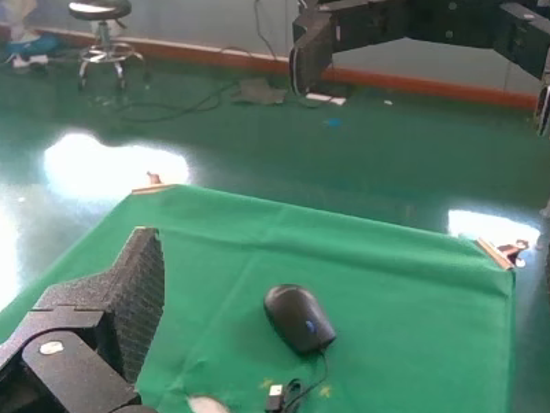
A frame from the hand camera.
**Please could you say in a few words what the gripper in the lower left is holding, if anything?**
Nothing, it's empty

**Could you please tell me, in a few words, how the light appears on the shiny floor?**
Bright, washed-out white reflections

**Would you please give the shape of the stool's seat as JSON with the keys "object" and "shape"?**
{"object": "stool seat", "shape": "round"}

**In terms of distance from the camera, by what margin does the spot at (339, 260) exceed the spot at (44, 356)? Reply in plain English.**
I'd say 707 mm.

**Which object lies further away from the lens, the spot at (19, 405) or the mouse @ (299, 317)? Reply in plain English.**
The mouse @ (299, 317), it's more distant.

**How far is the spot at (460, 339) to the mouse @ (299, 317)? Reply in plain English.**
Straight line: 192 mm.

